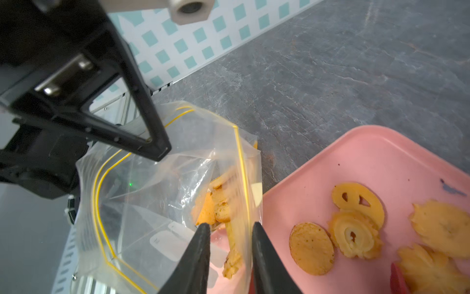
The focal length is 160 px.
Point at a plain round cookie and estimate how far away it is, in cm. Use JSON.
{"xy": [311, 245], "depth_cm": 16.5}
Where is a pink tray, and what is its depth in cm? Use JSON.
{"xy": [374, 157], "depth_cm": 18.9}
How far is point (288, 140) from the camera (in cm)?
24.2
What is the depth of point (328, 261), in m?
0.155
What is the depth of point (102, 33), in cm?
8.8
